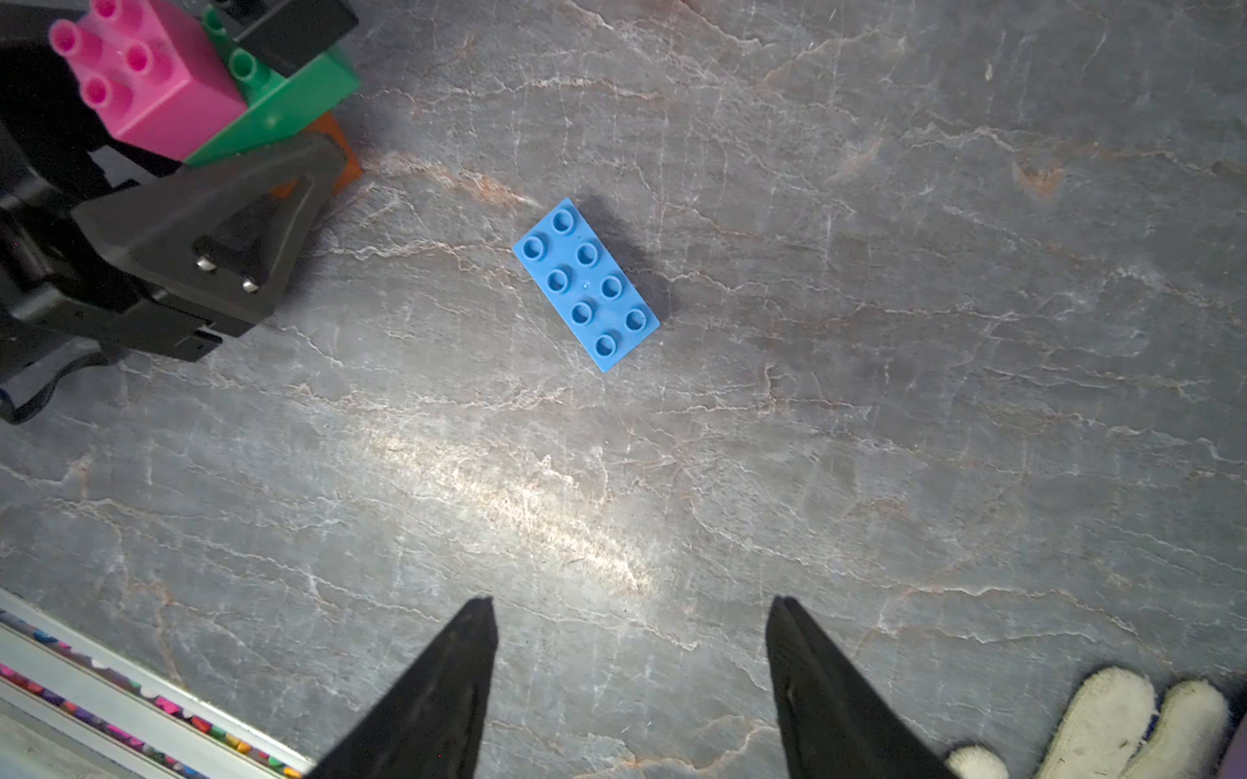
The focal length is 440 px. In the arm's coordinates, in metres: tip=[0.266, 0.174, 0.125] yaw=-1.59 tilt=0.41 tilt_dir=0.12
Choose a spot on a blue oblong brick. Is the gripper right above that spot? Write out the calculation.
Blue oblong brick: pixel (587, 283)
Where the gripper would land: (643, 478)
Offset right in the image ≈ -0.024 m
Offset up in the image ≈ 0.083 m
Image right, in the arm's axes = (cos(yaw), sin(yaw)) = (cos(-1.59), sin(-1.59)) = (-0.019, -1.000)
Image up, in the arm's axes = (-sin(yaw), cos(yaw)) = (1.000, -0.019)
Move = offset right · image right + offset up · image up = -0.024 · (-0.019, -1.000) + 0.083 · (1.000, -0.019) = (0.083, 0.022) m
Target = tip + move = (0.266, 0.174) + (0.083, 0.022) = (0.349, 0.196) m
Distance to move = √(0.083² + 0.022²) = 0.086 m
Lined up (within 0.02 m)? 0.086 ≥ 0.02, so no
